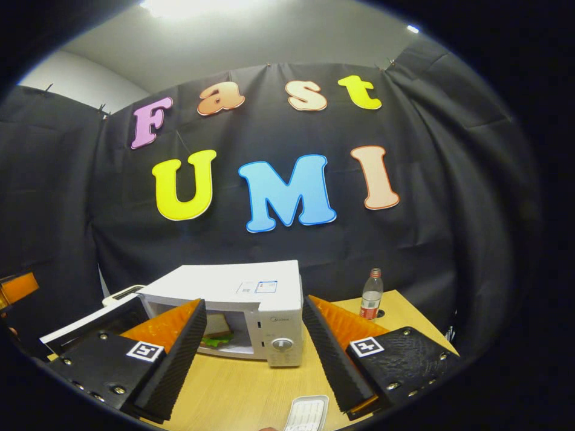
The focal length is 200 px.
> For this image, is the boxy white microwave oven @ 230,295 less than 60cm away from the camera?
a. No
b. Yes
b
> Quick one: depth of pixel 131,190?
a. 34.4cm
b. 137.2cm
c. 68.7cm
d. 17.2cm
c
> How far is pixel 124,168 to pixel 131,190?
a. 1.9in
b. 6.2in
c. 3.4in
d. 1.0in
b
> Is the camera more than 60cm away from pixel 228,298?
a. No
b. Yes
a
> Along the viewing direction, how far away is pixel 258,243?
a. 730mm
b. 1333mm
a
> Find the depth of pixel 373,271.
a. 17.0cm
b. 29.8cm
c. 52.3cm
c
